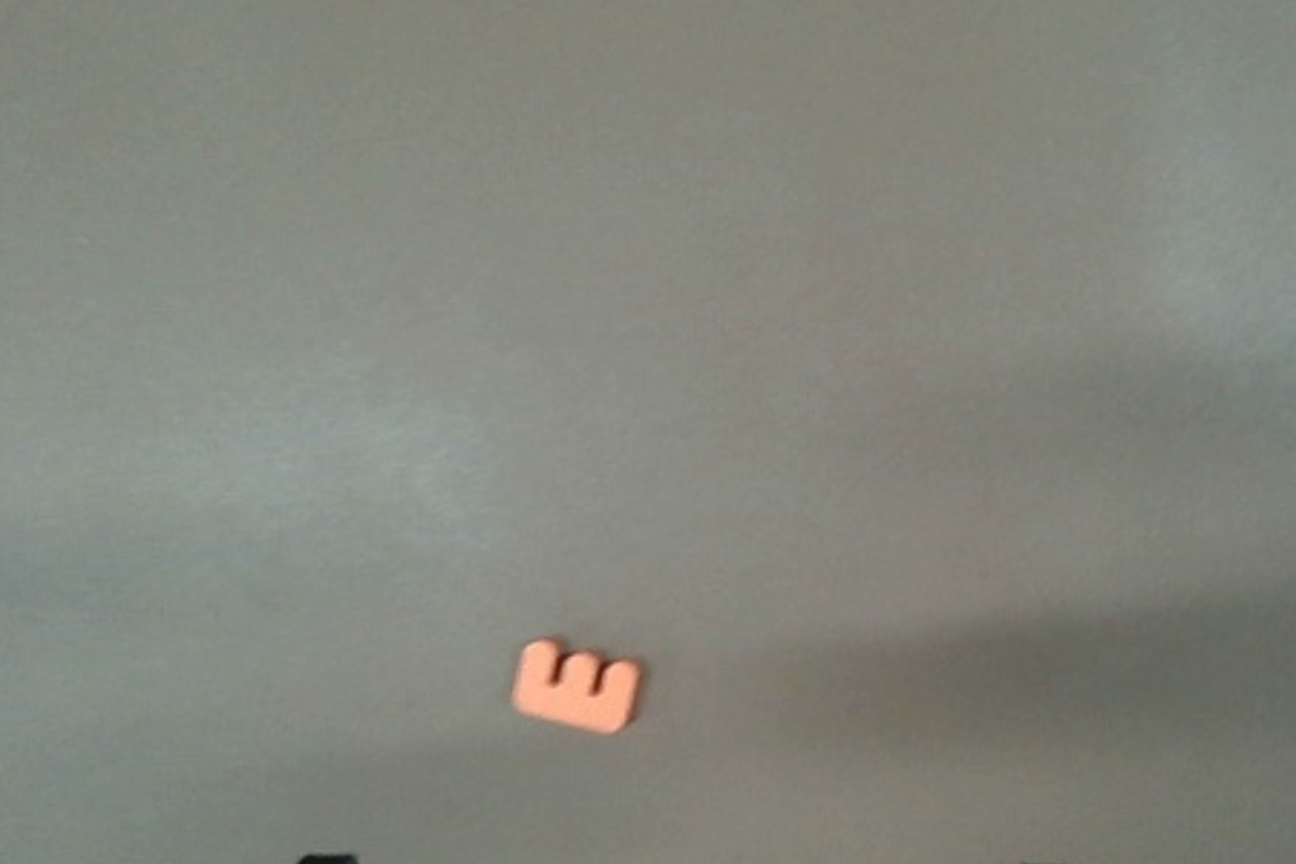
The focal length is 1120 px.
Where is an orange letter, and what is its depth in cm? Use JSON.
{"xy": [580, 689], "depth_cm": 30.8}
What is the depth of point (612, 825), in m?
0.32
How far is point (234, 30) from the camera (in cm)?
31.4
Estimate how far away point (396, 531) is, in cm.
31.6
